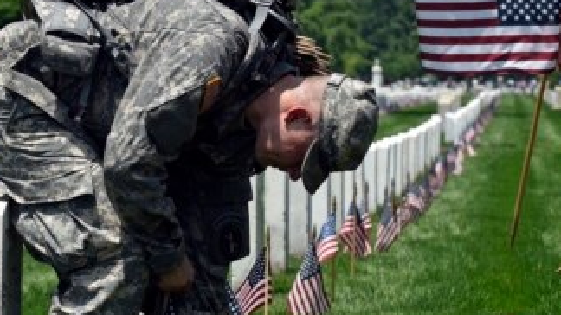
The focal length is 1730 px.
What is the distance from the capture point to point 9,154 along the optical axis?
19.5 ft

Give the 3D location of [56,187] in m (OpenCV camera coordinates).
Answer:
(-0.76, 0.10, 5.83)

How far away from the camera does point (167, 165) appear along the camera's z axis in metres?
6.15

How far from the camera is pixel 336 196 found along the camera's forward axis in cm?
1527

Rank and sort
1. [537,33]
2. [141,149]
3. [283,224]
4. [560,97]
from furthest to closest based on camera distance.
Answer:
[560,97] > [283,224] > [537,33] > [141,149]

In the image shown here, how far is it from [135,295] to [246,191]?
2.36 feet

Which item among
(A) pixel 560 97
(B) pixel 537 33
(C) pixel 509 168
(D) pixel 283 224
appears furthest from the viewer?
(A) pixel 560 97

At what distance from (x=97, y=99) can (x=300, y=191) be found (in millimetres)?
7892

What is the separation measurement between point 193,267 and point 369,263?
7502 millimetres

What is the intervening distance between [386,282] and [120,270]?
6.49 m

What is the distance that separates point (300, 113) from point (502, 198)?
56.2 ft

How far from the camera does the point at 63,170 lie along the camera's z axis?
5.84 meters

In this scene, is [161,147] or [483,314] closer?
[161,147]

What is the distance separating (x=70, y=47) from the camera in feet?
19.0

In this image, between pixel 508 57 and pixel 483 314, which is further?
pixel 483 314

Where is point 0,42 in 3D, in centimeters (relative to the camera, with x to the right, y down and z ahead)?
(-98, -40, 602)

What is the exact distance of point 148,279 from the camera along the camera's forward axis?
582 centimetres

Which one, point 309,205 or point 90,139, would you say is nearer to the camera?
point 90,139

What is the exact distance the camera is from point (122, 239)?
571cm

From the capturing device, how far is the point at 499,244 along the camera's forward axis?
15336mm

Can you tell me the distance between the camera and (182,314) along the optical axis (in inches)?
239

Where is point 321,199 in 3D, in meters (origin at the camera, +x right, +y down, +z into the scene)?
(0.34, 0.36, 14.54)

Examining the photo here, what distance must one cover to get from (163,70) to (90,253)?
70cm
